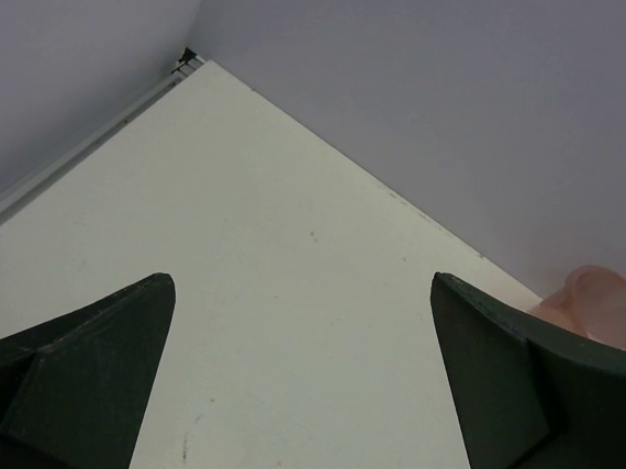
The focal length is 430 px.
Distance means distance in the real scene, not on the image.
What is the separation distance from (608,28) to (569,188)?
26.3 centimetres

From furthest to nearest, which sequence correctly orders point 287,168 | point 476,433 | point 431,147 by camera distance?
1. point 431,147
2. point 287,168
3. point 476,433

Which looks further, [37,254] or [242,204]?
[242,204]

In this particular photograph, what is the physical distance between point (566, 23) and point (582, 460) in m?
0.698

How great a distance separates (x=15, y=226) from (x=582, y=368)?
48.9cm

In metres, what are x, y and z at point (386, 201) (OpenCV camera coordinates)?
(0.136, -0.061, 0.799)

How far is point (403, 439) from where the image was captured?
0.517 metres

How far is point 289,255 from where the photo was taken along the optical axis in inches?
23.31

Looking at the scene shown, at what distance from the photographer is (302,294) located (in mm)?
563

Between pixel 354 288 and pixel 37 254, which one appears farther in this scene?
pixel 354 288

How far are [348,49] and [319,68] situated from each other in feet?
0.198

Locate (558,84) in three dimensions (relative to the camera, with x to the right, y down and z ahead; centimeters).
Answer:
(37.6, -23.0, 64.5)

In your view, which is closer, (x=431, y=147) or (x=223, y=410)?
(x=223, y=410)

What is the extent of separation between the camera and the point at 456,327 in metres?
0.125

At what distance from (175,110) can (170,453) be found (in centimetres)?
46.5

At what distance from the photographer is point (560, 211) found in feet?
2.541

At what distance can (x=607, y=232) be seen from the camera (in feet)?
2.544

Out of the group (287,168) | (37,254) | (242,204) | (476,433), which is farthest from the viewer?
(287,168)

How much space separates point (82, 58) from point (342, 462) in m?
0.522

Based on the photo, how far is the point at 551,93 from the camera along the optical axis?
25.84 inches

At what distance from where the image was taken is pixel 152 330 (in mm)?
131

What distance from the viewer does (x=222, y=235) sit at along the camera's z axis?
54.9 cm

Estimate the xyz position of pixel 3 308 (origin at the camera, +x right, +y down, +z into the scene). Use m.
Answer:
(-0.273, 0.065, 0.377)
